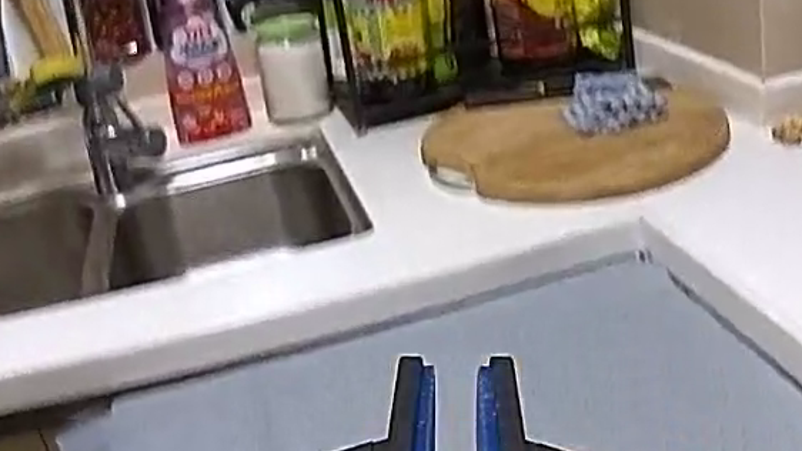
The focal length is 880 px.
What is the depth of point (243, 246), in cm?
109.8
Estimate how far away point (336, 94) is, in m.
1.213
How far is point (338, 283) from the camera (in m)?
0.765
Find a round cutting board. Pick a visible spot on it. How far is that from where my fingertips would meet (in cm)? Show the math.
Where the fingertips would meet: pixel (458, 392), depth ≈ 13.1 cm
Round cutting board: pixel (515, 151), depth ≈ 95.5 cm
Forward = object depth - fingertip depth = 95.5 - 13.1 = 82.4 cm
Right of the fingertips ≈ 6.1 cm
Down from the fingertips ≈ -4.7 cm
Distance = √(forward² + right² + down²) = √(82.4² + 6.1² + (-4.7)²) = 82.8 cm
